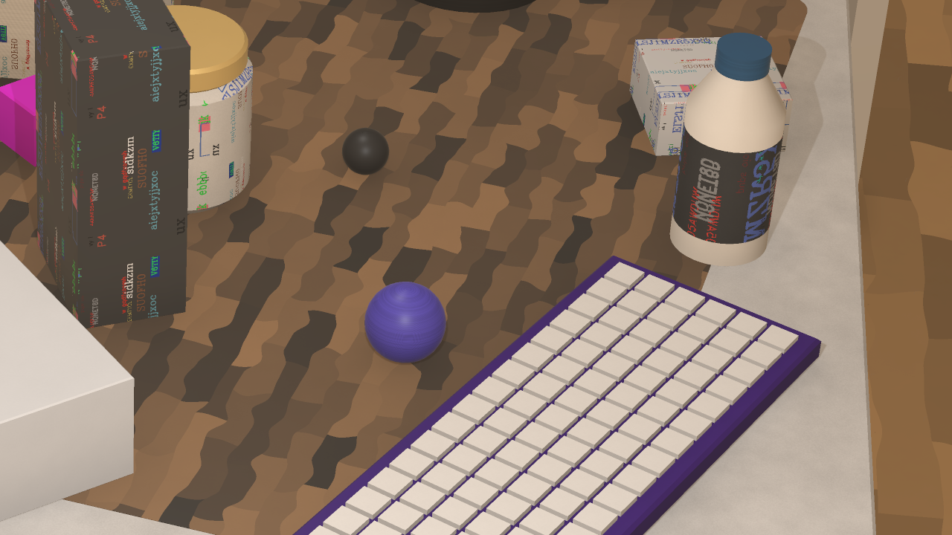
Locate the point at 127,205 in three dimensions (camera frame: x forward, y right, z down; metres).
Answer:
(1.583, -0.180, -0.032)

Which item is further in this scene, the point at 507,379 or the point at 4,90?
the point at 4,90

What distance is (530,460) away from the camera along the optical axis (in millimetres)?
1524

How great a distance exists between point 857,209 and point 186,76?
43.1 cm

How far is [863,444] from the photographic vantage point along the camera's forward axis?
1581 mm

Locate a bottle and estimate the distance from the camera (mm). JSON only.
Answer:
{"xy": [729, 157], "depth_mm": 1668}

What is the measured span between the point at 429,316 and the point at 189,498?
0.17m

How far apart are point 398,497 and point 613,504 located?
10.6 cm

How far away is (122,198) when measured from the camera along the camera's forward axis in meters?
1.58

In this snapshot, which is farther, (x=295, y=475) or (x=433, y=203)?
(x=433, y=203)

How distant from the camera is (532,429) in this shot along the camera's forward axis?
1.54 meters

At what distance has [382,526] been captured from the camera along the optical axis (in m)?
1.47

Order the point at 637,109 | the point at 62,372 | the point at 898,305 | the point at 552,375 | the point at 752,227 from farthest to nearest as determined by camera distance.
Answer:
1. the point at 898,305
2. the point at 637,109
3. the point at 752,227
4. the point at 552,375
5. the point at 62,372

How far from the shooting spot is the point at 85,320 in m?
1.61

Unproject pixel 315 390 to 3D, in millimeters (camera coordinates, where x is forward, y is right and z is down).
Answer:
(1587, -83, 64)

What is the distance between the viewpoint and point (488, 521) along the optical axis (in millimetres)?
1482

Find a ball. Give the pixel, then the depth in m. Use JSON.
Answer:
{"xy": [404, 322], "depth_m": 1.584}

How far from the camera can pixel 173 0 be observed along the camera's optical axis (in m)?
1.91

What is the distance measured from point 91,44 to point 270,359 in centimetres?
19.5
